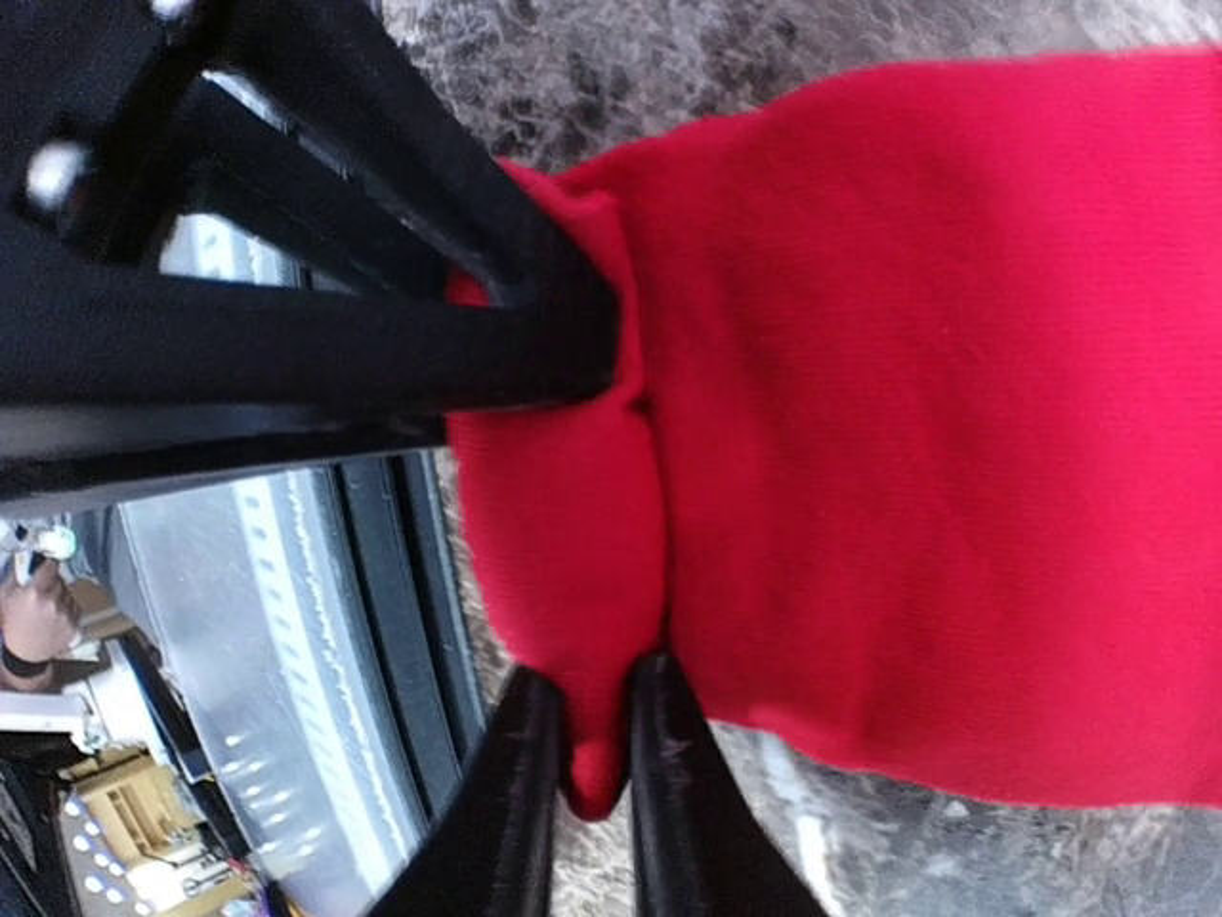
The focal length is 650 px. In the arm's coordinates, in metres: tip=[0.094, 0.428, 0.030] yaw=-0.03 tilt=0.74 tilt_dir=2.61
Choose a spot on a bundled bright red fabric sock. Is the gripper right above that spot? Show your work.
Bundled bright red fabric sock: at (898, 467)
Spot straight below the gripper: (600, 693)
Error right in the picture ≈ 0.031 m
Error up in the picture ≈ 0.034 m
Picture right, in the arm's axes = (cos(yaw), sin(yaw)) = (cos(-0.03), sin(-0.03)) = (1.000, -0.030)
Picture up, in the arm's axes = (-sin(yaw), cos(yaw)) = (0.030, 1.000)
Move = error right × picture right + error up × picture up = 0.031 × (1.000, -0.030) + 0.034 × (0.030, 1.000) = (0.032, 0.033) m
New position = tip + move = (0.094, 0.428) + (0.032, 0.033) = (0.126, 0.461) m
Length of the move = √(0.032² + 0.033²) = 0.046 m
Lined up (within 0.02 m)? 0.046 ≥ 0.02, so no
